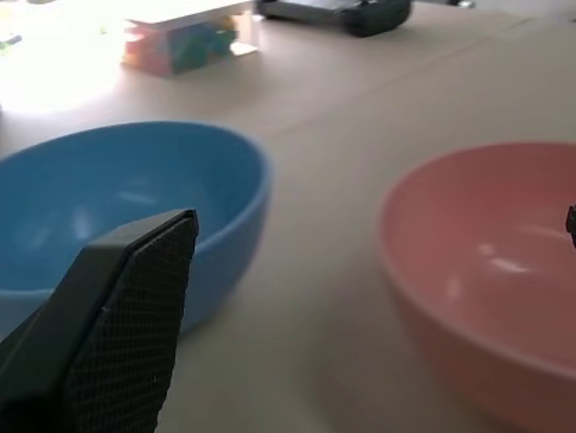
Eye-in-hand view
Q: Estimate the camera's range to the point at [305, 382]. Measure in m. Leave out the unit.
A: 0.198
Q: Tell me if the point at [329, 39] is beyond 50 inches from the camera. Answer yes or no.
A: No
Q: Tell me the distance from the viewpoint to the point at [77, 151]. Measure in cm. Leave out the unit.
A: 27.3
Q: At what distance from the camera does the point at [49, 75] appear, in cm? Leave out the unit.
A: 57.2
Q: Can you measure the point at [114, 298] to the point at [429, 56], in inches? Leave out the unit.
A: 19.8
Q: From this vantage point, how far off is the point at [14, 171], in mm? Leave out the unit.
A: 255
